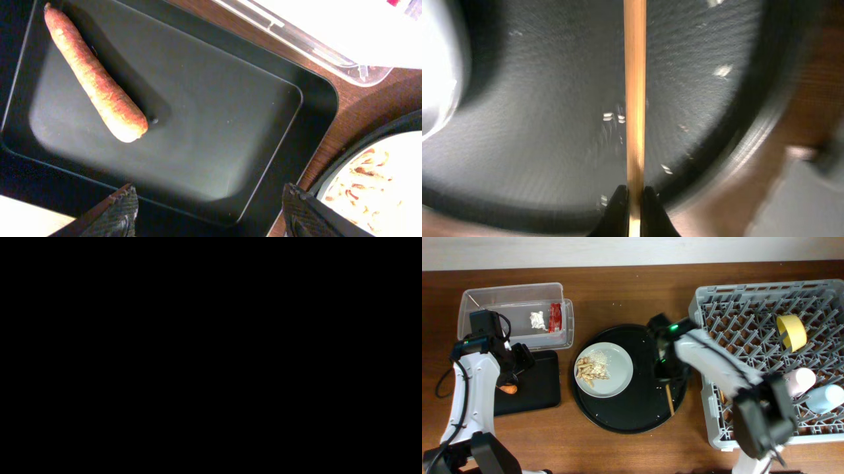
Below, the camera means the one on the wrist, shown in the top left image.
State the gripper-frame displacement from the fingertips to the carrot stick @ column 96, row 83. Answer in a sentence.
It needs 9.7 cm left, 2.1 cm up and 10.3 cm forward.
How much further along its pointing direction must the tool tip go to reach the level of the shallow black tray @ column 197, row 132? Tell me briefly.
11.2 cm more.
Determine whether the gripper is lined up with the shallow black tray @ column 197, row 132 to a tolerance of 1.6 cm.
no
